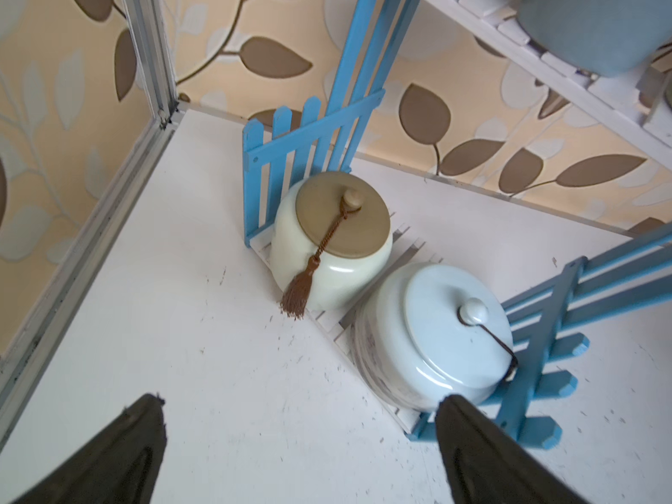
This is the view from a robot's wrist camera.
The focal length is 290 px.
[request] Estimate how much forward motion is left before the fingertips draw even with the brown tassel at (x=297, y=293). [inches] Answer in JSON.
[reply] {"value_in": 7.1}
